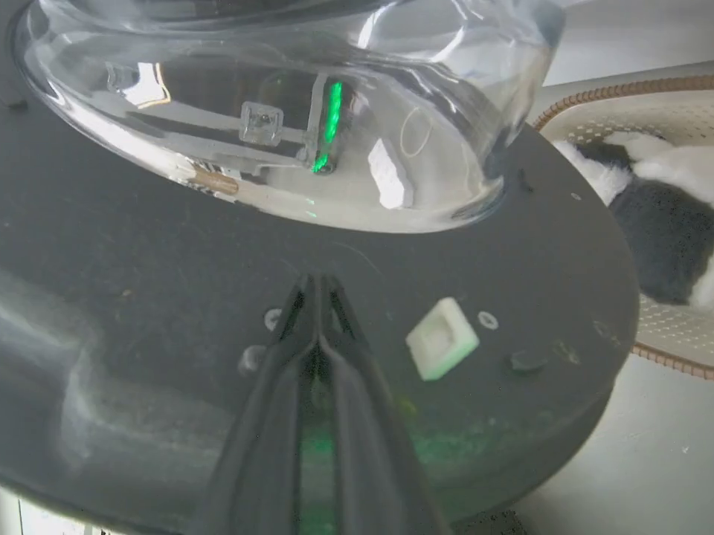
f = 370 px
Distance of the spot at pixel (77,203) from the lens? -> 11.9 cm
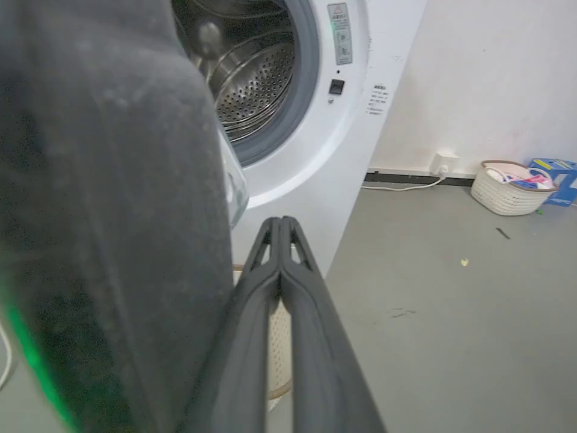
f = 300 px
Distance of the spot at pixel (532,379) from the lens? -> 63.4 cm
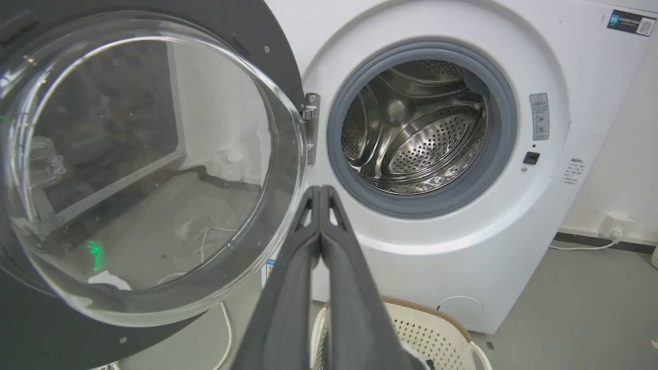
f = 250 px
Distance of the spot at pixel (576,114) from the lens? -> 38.0 cm
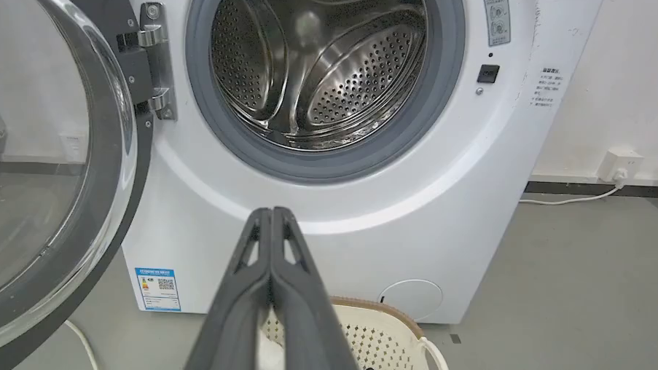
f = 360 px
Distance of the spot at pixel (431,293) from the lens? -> 63.8 cm
